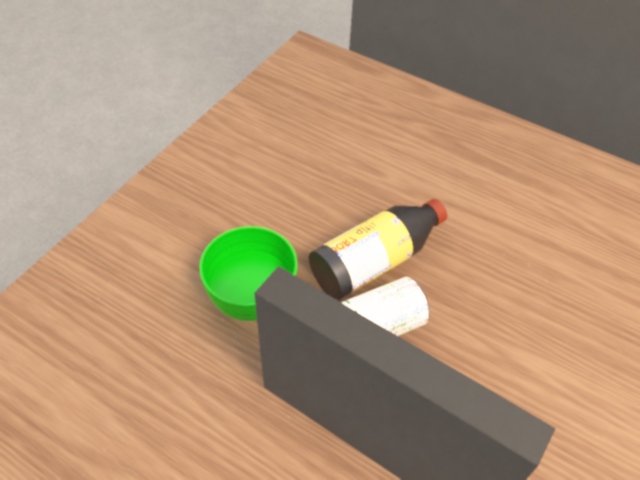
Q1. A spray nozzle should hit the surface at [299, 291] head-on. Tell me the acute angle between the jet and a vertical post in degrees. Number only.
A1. 0

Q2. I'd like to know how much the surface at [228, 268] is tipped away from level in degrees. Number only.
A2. 0

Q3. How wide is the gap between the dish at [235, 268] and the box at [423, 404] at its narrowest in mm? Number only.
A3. 51

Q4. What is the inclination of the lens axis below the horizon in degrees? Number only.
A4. 52

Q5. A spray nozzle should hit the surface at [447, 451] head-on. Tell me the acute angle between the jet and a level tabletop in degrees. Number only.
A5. 0

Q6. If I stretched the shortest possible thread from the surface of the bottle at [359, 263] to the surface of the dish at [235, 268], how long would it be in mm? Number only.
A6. 15

